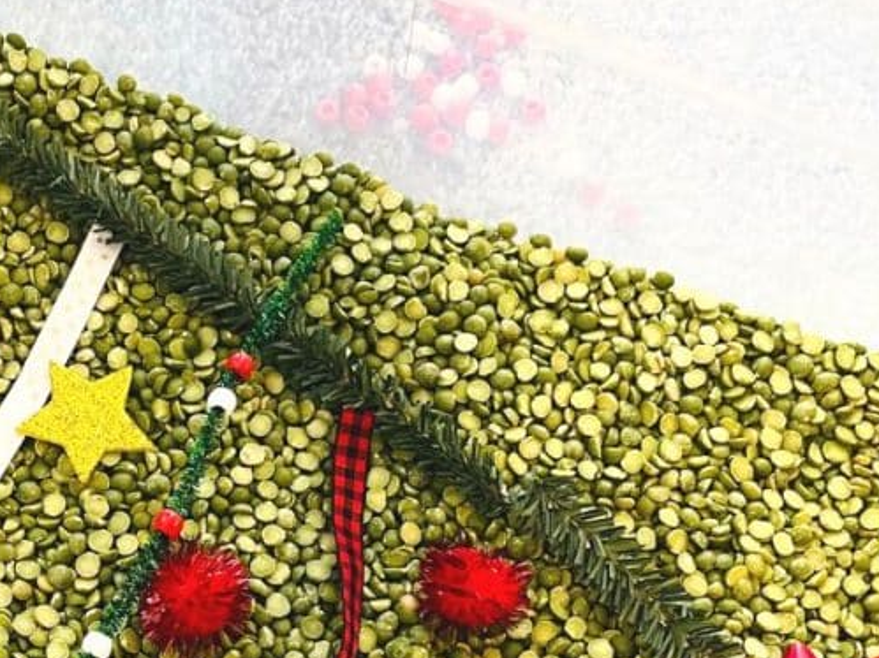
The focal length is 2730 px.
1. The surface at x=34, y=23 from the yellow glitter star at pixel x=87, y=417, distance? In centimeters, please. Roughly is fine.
15 centimeters or so.
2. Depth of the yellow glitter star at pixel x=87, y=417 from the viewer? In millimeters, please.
Approximately 788 millimeters.
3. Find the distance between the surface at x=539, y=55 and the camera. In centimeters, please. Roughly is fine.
Roughly 84 centimeters from the viewpoint.
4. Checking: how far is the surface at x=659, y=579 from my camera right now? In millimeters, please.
That's 782 millimeters.
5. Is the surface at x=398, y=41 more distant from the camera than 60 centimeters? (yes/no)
Yes
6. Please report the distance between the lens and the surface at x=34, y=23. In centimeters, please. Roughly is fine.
Maybe 86 centimeters.
